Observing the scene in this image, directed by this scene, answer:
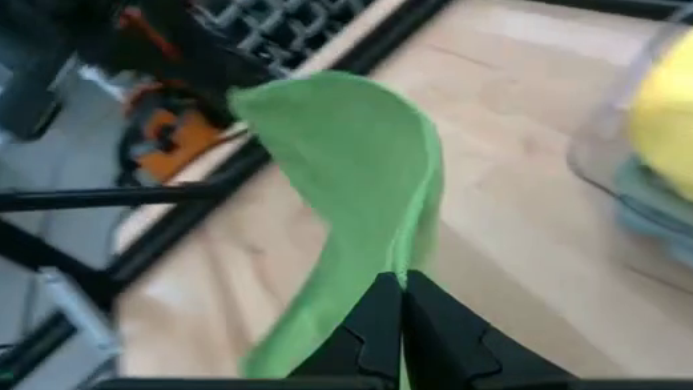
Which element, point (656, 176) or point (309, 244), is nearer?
point (656, 176)

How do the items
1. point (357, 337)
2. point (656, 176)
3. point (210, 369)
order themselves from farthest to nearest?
point (210, 369) > point (656, 176) > point (357, 337)

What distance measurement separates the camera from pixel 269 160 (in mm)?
666

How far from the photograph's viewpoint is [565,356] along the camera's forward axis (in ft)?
0.97

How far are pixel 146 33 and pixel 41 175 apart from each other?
4510 millimetres

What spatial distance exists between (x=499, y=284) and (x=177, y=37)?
29.8cm

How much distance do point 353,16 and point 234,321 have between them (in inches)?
82.92

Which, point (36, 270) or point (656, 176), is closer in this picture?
point (656, 176)

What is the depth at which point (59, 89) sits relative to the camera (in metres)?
0.24

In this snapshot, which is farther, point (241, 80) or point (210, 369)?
point (210, 369)

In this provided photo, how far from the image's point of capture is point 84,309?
0.59 m

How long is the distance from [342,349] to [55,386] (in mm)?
714

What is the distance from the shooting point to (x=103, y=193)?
584mm

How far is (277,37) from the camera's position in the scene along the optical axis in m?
2.20

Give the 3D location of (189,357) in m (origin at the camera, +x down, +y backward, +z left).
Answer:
(0.188, -0.493, 0.182)

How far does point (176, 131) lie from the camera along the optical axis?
216.6 cm

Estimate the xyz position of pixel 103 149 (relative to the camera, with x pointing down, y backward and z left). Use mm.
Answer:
(-374, -3642, 2031)

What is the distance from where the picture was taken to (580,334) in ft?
0.98

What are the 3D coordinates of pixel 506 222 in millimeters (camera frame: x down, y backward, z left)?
(26, -387, -145)

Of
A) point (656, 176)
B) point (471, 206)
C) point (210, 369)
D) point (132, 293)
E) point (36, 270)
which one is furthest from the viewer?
point (132, 293)

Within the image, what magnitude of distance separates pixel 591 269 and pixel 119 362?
1.843ft

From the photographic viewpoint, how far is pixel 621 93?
0.41m
